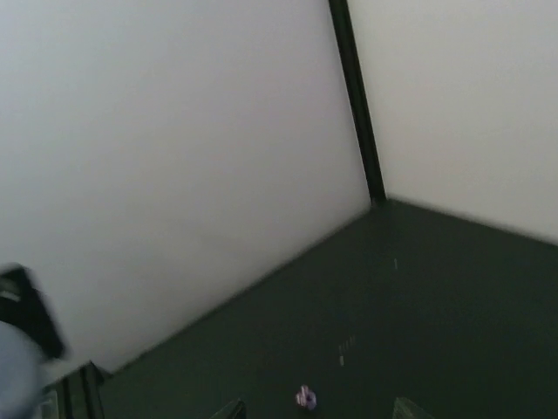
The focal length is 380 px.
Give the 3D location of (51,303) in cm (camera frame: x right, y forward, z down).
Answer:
(-37.6, 65.6, 15.6)

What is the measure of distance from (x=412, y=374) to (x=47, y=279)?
1.921 ft

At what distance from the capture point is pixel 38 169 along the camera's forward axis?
60.5 centimetres

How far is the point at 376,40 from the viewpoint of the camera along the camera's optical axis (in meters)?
0.754

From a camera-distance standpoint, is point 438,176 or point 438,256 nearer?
point 438,256

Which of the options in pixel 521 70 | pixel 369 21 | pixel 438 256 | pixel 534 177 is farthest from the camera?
pixel 369 21

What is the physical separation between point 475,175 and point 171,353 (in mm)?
643

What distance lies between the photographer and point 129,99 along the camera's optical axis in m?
0.644

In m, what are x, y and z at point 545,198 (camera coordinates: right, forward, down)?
(0.443, 0.590, -0.018)

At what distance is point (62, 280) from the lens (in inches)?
25.77

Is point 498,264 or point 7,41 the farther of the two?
point 498,264

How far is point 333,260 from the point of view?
2.508ft

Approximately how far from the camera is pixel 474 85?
0.611 meters

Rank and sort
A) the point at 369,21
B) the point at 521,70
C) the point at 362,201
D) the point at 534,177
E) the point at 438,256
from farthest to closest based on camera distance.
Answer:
the point at 362,201
the point at 369,21
the point at 438,256
the point at 534,177
the point at 521,70

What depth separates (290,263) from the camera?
2.637 ft

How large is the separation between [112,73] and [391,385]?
0.623 m

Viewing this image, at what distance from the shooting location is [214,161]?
2.429 ft

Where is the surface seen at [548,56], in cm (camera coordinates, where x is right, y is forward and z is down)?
(38.0, 49.7, -21.6)

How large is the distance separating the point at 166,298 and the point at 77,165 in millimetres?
292

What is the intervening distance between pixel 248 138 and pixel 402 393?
528 mm

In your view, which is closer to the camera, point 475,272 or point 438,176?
point 475,272

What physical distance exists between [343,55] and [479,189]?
0.413 m

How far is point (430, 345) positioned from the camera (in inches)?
20.06
